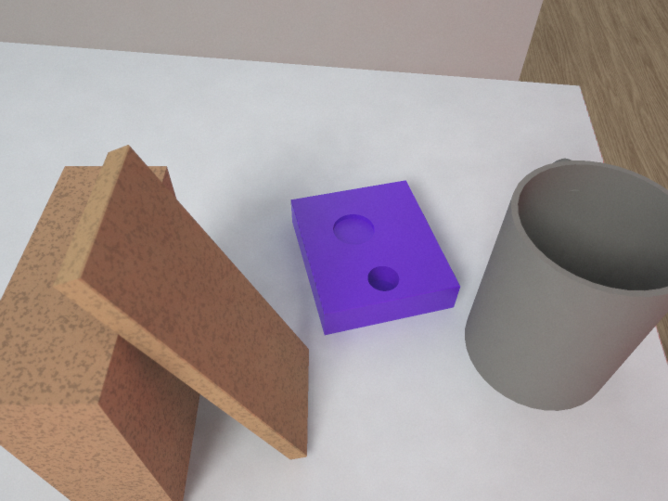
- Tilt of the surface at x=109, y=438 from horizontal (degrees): 90
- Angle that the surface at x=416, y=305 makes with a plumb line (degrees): 0
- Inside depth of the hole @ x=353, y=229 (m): 0.004
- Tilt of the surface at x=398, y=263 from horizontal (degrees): 0
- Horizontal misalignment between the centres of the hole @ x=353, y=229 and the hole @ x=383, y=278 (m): 0.044
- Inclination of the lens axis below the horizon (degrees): 49
